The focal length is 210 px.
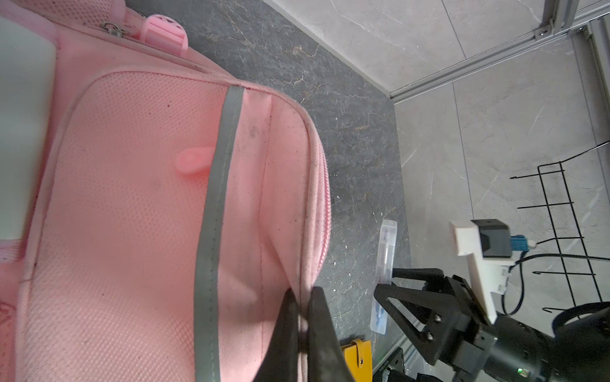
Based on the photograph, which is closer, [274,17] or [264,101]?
[264,101]

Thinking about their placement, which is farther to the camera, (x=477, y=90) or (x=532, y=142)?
(x=477, y=90)

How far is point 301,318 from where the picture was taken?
0.261 ft

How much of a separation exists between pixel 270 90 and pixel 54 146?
0.411 feet

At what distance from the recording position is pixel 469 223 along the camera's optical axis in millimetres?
224

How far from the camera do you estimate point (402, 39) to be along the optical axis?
21.71 inches

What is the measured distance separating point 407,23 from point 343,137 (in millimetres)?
298

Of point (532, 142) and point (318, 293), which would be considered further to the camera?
point (532, 142)

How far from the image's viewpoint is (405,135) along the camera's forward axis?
2.668ft

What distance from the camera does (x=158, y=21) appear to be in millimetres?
178

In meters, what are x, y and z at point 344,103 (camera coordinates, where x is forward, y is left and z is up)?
(0.533, -0.098, 0.208)

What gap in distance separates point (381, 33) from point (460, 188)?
0.51 meters

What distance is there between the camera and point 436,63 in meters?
0.66

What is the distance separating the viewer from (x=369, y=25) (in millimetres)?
498

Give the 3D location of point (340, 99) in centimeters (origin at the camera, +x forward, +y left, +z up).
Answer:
(52.3, -8.7, 21.3)

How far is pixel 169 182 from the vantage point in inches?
4.81

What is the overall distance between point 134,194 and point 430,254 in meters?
0.86
